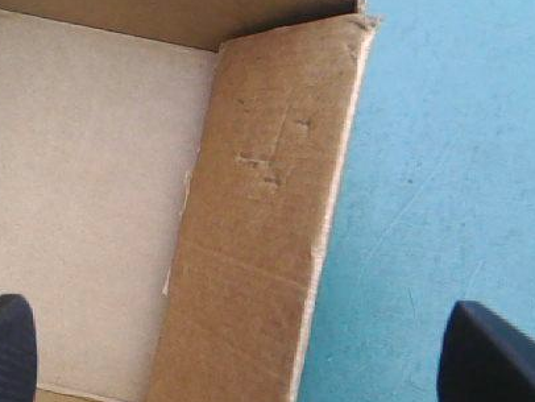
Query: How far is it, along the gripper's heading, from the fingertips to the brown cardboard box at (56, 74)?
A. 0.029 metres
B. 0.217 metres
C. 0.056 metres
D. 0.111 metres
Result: B. 0.217 metres
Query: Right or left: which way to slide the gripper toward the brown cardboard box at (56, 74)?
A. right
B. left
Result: B. left
